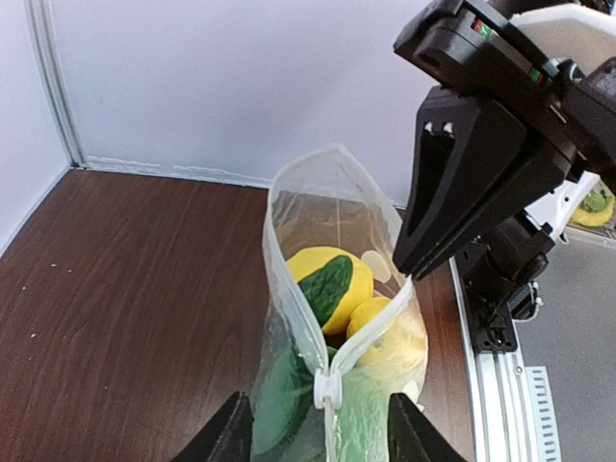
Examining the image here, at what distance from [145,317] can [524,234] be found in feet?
1.444

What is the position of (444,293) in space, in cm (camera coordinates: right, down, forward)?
(17.4, 7.1, 41.5)

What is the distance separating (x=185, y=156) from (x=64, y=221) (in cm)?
24.6

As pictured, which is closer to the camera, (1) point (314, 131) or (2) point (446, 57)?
(2) point (446, 57)

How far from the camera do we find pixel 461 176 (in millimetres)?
104

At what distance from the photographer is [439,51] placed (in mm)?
83

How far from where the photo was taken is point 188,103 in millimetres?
471

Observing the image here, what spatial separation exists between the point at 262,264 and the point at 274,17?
33.9 centimetres

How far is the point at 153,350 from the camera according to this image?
31.5cm

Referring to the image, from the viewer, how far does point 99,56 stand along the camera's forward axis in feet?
1.314

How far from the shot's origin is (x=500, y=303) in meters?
0.377

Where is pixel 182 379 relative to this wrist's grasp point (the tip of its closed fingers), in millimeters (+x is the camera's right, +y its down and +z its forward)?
(-141, 92, 206)

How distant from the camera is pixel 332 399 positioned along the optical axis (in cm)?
10.4

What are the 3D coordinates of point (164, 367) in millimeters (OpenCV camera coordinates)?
(-164, 135, 304)

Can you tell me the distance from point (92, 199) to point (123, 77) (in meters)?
0.213

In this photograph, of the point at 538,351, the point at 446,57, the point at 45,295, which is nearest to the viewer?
the point at 446,57

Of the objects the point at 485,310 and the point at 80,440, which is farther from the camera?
the point at 485,310

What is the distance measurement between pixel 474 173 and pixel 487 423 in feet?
1.092

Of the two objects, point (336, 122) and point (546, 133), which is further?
point (336, 122)

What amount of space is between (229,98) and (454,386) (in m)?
0.510

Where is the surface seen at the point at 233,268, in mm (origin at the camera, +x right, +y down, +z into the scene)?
(-106, 34, 404)

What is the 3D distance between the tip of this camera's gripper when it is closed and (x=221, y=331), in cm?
27.7

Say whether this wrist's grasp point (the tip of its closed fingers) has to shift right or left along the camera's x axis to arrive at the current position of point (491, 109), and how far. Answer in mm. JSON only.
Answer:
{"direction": "right", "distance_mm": 55}

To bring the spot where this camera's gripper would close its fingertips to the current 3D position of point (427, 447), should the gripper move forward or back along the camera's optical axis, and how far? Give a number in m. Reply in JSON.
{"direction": "back", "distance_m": 0.032}

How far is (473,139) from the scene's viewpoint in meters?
0.095

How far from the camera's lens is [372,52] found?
39.8cm

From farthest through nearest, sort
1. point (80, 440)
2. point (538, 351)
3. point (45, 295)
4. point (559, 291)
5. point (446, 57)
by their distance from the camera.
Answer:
point (559, 291) > point (538, 351) > point (45, 295) > point (80, 440) > point (446, 57)
